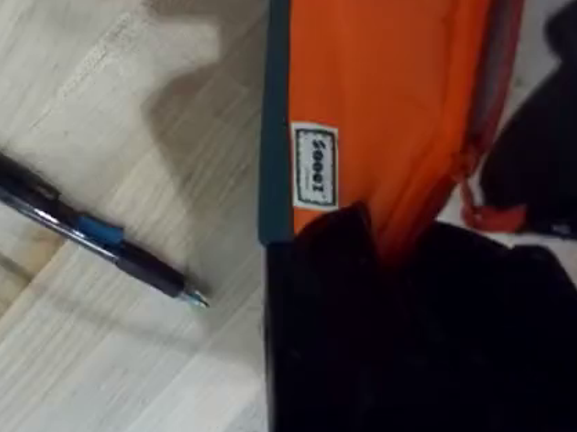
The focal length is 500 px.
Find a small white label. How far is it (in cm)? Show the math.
Position in the image: (314, 138)
Edge pixels: (314, 124), (314, 209)
Size in the image = 209 − 124 = 85 px
Physical size ≈ 3.5 cm
Distance from the camera = focal length × physical size / size in the image = 500 × 3.5 / 85 = 20.6 cm
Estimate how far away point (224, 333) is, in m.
0.271
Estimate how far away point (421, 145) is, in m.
0.181
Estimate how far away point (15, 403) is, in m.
0.262
